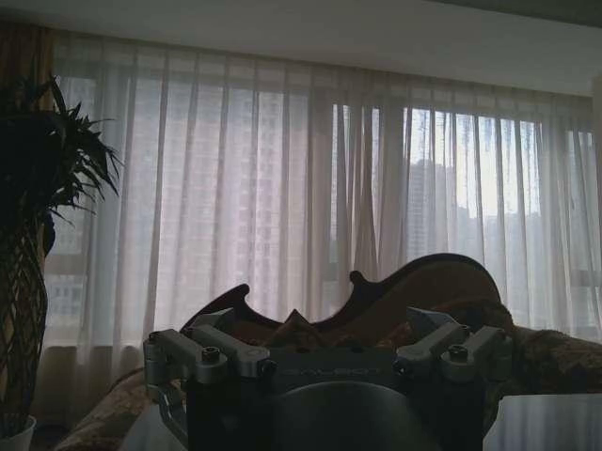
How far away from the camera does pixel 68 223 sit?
2181mm

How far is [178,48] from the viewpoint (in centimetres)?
232.6

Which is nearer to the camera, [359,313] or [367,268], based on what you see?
[359,313]

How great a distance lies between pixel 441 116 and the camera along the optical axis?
267.3cm

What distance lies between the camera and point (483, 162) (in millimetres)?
2687

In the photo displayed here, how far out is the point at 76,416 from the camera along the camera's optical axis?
6.757 ft

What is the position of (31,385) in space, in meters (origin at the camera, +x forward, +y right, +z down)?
(1.479, -1.094, 0.634)

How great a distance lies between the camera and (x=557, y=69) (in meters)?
2.241

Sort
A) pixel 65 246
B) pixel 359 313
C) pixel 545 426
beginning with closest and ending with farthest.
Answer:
pixel 545 426 < pixel 359 313 < pixel 65 246

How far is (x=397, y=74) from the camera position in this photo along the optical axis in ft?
8.660

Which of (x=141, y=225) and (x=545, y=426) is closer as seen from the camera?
(x=545, y=426)

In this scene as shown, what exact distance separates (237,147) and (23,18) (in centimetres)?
131.7

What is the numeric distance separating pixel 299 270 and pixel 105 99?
1.604 metres

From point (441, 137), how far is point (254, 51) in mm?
1429

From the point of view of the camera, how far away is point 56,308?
2141 mm

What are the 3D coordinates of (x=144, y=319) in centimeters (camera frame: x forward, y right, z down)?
(218.4, -93.6, 53.9)

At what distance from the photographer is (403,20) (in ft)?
6.030

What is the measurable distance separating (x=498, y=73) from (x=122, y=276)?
8.739 ft

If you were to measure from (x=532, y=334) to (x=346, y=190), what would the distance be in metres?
1.338

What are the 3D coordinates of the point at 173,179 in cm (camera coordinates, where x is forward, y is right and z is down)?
(228.2, -79.4, -30.7)

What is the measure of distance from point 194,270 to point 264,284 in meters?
0.441

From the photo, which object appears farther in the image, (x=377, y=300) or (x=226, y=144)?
(x=226, y=144)

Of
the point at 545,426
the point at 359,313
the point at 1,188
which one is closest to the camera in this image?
the point at 545,426
